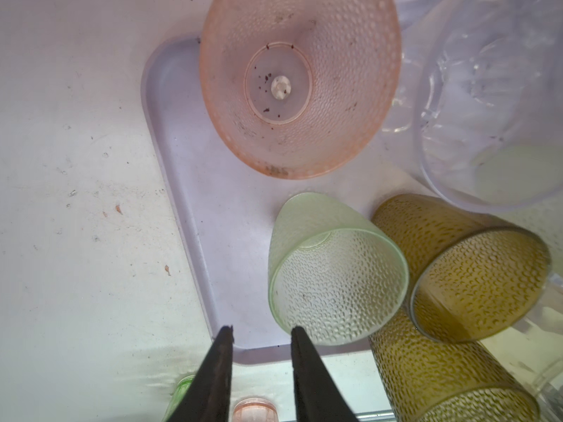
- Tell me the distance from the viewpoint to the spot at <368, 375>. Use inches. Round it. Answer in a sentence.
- From where the picture was taken, the spot at <368, 375> is about 11 inches away.
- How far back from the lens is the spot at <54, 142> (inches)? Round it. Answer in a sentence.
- The distance between the lens and the spot at <54, 142> is 6 inches.
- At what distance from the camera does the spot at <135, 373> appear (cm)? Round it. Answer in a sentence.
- The estimated depth of the spot at <135, 373> from the camera is 25 centimetres.
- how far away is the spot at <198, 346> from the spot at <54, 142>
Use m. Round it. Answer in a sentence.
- The actual distance between the spot at <54, 142> and the spot at <198, 346> is close to 0.21 metres.
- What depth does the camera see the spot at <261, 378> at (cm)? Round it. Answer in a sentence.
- The spot at <261, 378> appears at a camera distance of 27 centimetres.
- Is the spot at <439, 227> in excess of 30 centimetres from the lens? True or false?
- False
